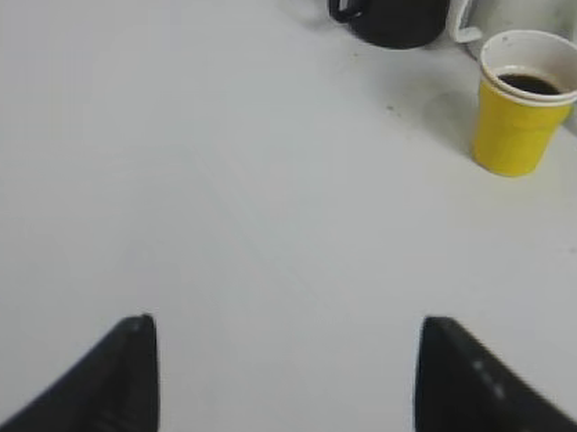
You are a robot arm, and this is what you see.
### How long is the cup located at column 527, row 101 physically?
3.9 inches

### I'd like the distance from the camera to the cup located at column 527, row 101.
17.3 inches

